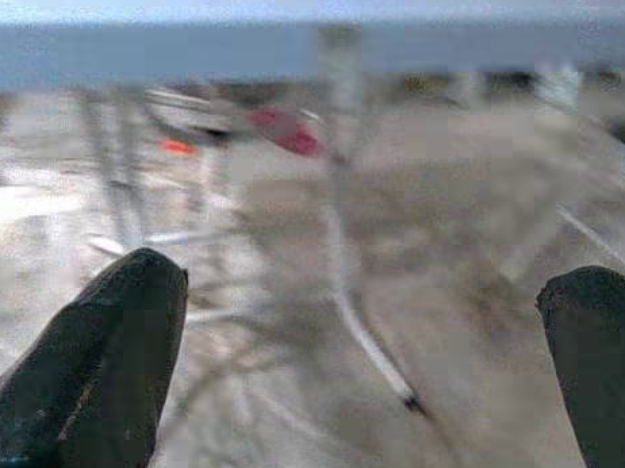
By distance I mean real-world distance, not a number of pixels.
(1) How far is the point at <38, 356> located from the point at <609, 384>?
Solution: Roughly 7.8 cm in a straight line.
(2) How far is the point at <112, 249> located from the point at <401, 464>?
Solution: Roughly 80.1 cm in a straight line.
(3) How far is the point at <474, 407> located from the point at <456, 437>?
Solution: Roughly 7.2 cm in a straight line.
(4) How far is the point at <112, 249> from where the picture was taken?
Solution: It's 126.2 cm away.
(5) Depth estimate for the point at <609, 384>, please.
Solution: About 7.8 cm from the camera.
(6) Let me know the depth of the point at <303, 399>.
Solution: Roughly 94.5 cm.
